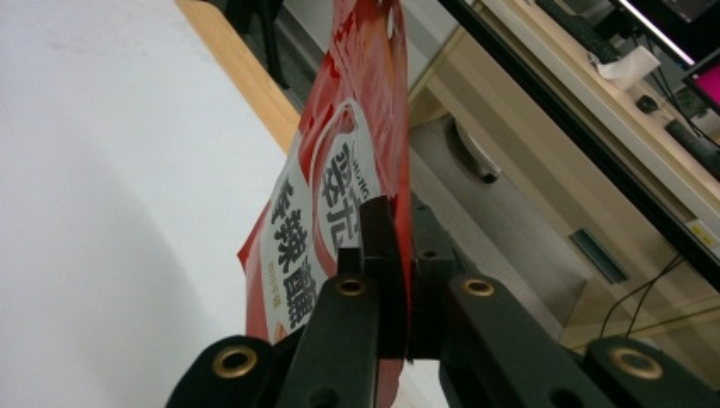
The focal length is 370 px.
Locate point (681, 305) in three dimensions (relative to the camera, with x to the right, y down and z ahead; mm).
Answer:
(995, 313, 1129)

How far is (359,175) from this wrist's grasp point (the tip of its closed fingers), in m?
0.022

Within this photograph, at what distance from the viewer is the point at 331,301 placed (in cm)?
6.8

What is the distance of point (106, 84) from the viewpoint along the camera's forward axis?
42.4 cm

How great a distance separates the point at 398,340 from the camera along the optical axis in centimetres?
8.0

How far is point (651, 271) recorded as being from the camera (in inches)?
45.72

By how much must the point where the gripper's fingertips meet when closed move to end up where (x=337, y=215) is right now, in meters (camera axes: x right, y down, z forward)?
(-0.017, -0.002, 0.032)

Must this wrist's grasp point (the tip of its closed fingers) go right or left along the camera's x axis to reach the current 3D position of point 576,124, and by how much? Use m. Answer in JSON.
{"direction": "right", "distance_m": 0.497}

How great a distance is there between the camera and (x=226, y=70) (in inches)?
21.95

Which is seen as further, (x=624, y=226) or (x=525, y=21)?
(x=624, y=226)

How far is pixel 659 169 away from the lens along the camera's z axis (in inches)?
40.37

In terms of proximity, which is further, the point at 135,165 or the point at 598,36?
the point at 598,36

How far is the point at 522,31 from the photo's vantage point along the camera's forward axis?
1.087 meters

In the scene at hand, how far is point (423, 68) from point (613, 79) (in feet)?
2.067

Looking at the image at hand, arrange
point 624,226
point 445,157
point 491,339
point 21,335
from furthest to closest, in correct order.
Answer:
point 445,157 > point 624,226 > point 21,335 > point 491,339

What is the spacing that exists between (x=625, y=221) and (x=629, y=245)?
0.082 metres

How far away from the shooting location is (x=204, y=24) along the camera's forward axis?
0.590m

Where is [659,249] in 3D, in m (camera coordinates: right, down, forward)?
(0.928, 0.141, 1.130)

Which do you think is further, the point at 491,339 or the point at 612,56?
the point at 612,56

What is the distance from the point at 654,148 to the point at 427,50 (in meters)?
0.798

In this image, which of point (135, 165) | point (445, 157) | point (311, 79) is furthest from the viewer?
point (445, 157)

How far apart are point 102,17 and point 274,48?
1111 millimetres

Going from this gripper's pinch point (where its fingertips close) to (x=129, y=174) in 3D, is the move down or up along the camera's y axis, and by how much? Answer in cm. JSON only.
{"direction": "up", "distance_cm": 3.7}

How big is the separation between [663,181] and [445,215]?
748 millimetres

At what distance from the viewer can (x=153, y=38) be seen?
1.636 feet

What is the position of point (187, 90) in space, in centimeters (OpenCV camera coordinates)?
(-22.3, -14.6, 47.6)

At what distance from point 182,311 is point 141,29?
39.8 cm
